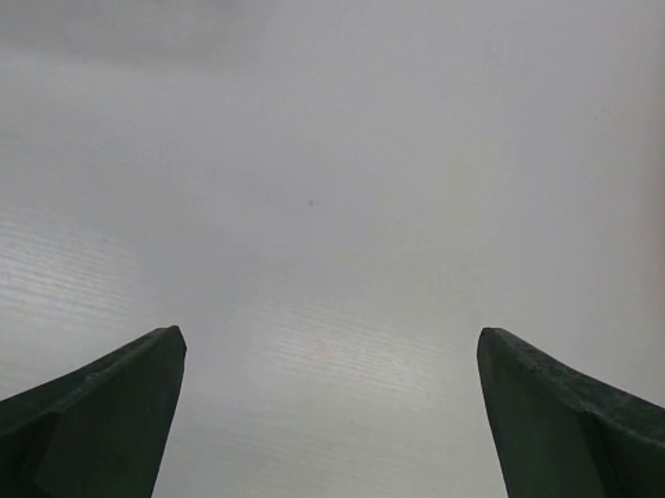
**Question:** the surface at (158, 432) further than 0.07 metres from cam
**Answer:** Yes

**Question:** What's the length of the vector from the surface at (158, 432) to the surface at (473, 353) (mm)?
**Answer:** 300 millimetres

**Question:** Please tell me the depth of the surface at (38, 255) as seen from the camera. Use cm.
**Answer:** 28.8 centimetres

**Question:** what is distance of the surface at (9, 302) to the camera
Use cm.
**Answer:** 27.8 centimetres

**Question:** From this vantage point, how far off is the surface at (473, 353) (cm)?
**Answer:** 39.3 centimetres

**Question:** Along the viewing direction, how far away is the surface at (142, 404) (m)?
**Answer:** 0.122 metres

